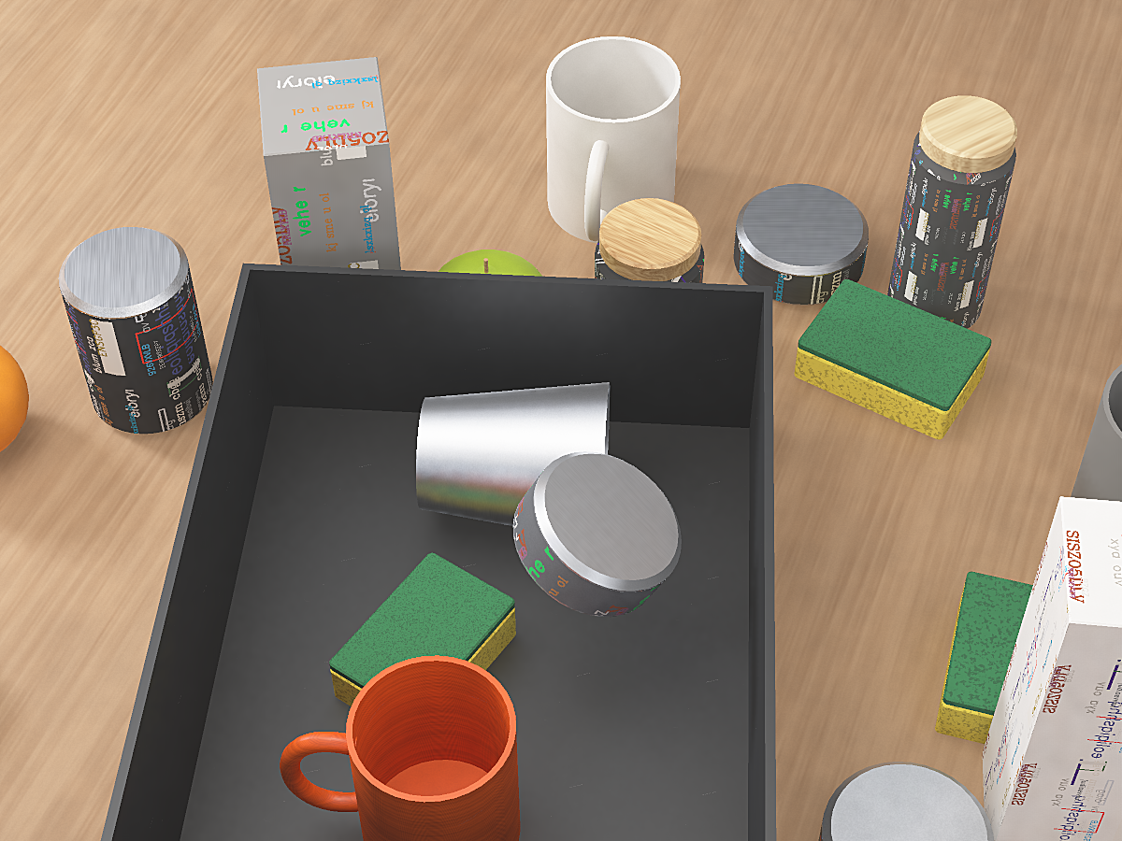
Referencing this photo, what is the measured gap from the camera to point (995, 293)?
125.3 cm

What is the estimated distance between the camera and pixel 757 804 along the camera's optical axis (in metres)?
0.93

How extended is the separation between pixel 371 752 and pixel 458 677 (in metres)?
0.06

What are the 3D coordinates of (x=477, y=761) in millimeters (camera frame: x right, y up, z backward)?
(-44, -178, -1013)

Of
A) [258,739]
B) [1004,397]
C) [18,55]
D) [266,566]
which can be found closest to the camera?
[258,739]

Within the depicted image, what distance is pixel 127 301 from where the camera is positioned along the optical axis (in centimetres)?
109.9

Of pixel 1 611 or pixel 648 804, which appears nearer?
pixel 648 804

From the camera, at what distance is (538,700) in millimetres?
1050

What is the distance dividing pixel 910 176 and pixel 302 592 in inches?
17.05

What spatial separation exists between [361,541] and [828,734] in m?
0.29

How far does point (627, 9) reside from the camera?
57.02 inches

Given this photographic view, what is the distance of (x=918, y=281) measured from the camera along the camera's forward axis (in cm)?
119.3

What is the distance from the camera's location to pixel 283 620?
1085mm

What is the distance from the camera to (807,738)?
1037 millimetres

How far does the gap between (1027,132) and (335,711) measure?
651 millimetres

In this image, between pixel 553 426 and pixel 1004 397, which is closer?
pixel 553 426

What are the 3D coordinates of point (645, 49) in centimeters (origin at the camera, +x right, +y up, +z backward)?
(5.5, 24.0, -125.7)
